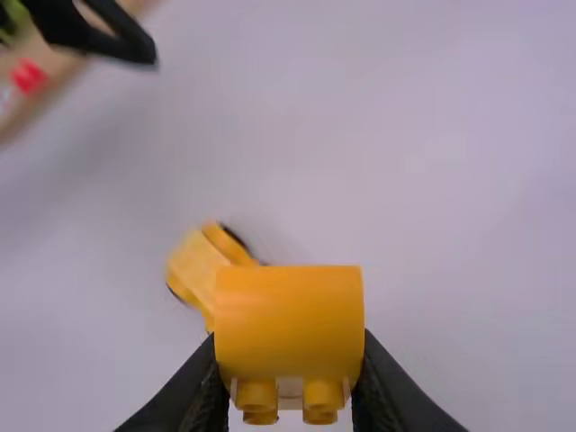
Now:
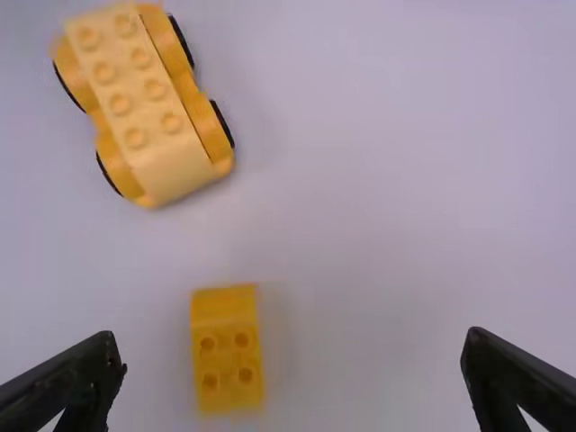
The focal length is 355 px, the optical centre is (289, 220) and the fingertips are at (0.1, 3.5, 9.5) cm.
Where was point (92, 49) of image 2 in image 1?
[185, 268]
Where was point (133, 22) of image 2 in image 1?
[202, 242]
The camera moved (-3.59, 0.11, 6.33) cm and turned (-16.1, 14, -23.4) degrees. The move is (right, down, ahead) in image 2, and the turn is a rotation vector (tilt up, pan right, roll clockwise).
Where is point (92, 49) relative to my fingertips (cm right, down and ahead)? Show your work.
Same point in image 1: (185, 268)
Lens distortion: too large to triangulate
Estimated depth: about 15.0 cm
Right of the camera: about -8.5 cm
Down from the camera: about -7.4 cm
From the fingertips = (right, down, depth) - fingertips = (-8.5, -7.4, 15.0) - (0.1, 3.5, 9.5) = (-8.6, -10.9, 5.5) cm
If I closed now, would that point be between the fingertips? no
